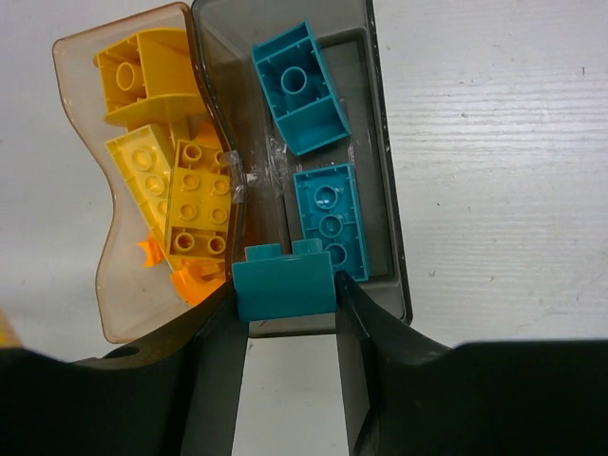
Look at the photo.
In the frame, is the amber bin at (81, 66) to the right or to the left of the grey bin at (378, 190)? Answer: Left.
Going by the image alone, is the grey bin at (378, 190) on the right or the left of the teal brick at (285, 286)? Answer: Right.
With respect to the teal brick at (285, 286), does the grey bin at (378, 190) appear down or up in the frame? Answer: Up.
is a 10mm opening between the fingers too small for the teal brick at (285, 286)? (Y/N) Answer: Y.
From the camera's viewpoint, does the teal brick at (285, 286) sit closer or farther than the amber bin at (81, 66)? Answer: Closer.
